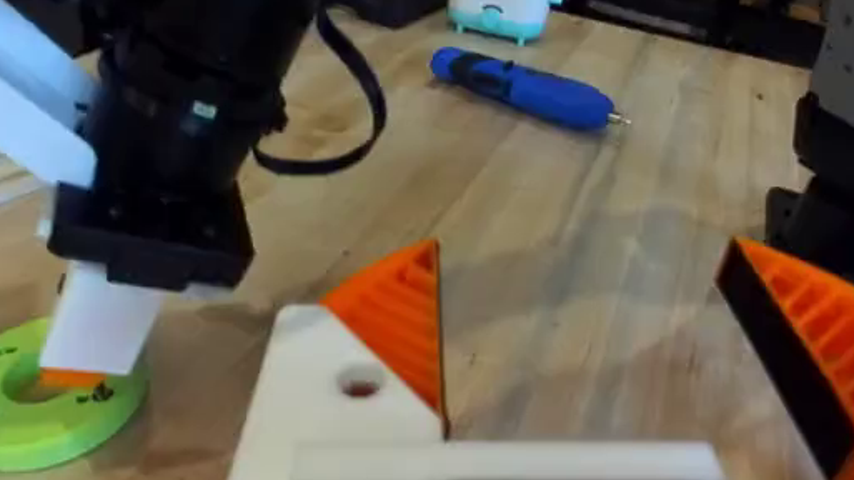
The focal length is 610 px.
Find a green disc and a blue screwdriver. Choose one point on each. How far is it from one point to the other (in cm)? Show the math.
Green disc: at (15, 435), depth ≈ 28.1 cm
Blue screwdriver: at (563, 100), depth ≈ 60.5 cm
Offset in the image plane ≈ 39.1 cm
Depth offset = 60.5 − 28.1 = 32.4 cm
Straight-line distance = √(offset in the image plane² + depth offset²) = √(39.1² + 32.4²) = 50.8 cm
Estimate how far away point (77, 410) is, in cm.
29.3
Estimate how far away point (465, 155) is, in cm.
56.3
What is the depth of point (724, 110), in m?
0.702
